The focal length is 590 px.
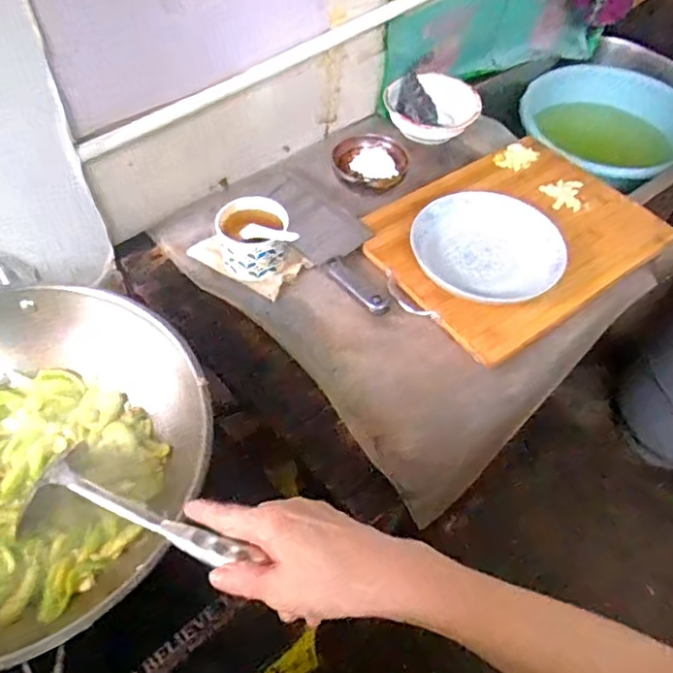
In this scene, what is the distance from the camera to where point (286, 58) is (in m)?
0.80

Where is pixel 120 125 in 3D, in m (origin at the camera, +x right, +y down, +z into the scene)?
(-0.253, -0.247, 0.691)

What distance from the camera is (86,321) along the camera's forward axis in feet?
2.04

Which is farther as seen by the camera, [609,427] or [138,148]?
[609,427]

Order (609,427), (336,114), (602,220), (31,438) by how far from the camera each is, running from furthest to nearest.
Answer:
(609,427) > (336,114) > (602,220) > (31,438)

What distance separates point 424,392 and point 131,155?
18.19 inches

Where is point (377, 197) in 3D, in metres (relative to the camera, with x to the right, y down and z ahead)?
(0.061, -0.205, 0.869)

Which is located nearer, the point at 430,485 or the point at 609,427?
the point at 430,485

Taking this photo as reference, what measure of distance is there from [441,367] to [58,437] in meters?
0.42

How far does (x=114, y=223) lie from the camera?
0.76m

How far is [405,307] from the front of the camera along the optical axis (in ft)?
2.44

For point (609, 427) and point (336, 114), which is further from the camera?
point (609, 427)

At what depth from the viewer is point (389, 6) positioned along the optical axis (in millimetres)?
855

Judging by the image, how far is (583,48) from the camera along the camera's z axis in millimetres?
1161

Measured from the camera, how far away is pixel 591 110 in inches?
49.59

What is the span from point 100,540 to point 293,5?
0.67 metres

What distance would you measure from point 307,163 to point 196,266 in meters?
0.27

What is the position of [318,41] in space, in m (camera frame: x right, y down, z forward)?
(-0.025, -0.406, 0.811)

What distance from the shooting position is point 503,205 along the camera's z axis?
0.79 meters

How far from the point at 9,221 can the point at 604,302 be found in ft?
2.38

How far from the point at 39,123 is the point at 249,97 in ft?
0.96

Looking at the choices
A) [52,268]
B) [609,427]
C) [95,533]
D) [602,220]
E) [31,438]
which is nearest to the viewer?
[95,533]

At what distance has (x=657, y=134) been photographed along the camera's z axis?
1.19 m
